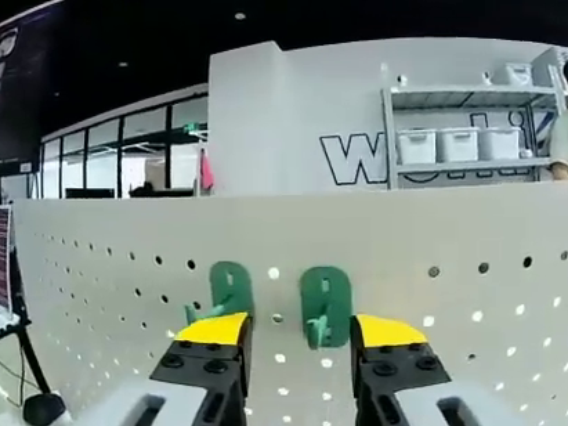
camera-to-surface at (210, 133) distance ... 275cm
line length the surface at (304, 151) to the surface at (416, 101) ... 109cm
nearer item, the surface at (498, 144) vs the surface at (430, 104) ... The surface at (498, 144)
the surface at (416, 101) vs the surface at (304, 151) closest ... The surface at (416, 101)
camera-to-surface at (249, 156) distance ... 264cm
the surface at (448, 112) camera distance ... 217cm
